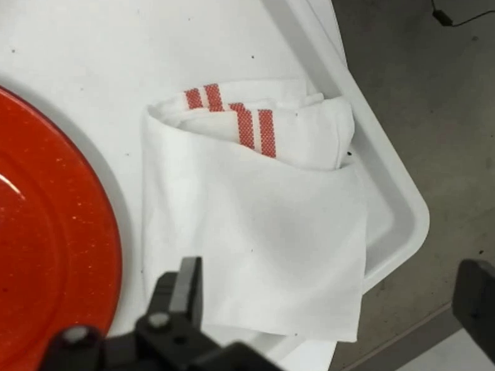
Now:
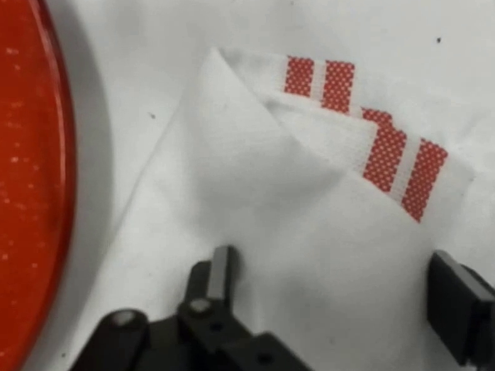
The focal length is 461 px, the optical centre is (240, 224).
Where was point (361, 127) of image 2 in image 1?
[230, 116]
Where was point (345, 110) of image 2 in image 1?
[221, 108]
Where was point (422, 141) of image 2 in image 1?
[258, 110]
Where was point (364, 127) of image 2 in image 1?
[231, 115]
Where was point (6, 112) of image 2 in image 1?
[65, 184]
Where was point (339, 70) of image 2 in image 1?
[211, 88]
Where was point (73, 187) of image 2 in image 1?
[108, 205]
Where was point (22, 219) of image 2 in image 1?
[93, 228]
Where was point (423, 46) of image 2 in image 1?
[245, 62]
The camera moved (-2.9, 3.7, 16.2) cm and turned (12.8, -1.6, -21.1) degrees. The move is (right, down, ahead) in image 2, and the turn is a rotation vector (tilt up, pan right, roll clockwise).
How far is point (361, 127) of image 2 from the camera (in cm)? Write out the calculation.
Match in image 1: (230, 116)
Lens distortion: small
With the camera's turn undone = (230, 116) rotated by (-12.8, 1.6, 21.1) degrees = (263, 224)
Parallax in x = 263 - 361 = -98 px
Pixels from centre = 263 - 240 = 23 px
Depth = (focal length · move right - pixels from centre · move ahead) / parallax = (461 · (-2.9) - 23 · 16.2) / (-98) = (-1336.9 - 372.6) / (-98) = -1709.5 / (-98) = 17.4 cm
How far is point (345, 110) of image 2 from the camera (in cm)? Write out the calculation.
Match in image 1: (221, 108)
Lens distortion: small
With the camera's turn undone = (221, 108) rotated by (-12.8, 1.6, 21.1) degrees = (257, 214)
Parallax in y = 214 - 110 = 104 px
Pixels from centre = 214 - 224 = -10 px
Depth = (focal length · move down - pixels from centre · move ahead) / parallax = (461 · 3.7 - (-10) · 16.2) / 104 = (1705.7 - (-162)) / 104 = 1867.7 / 104 = 18.0 cm
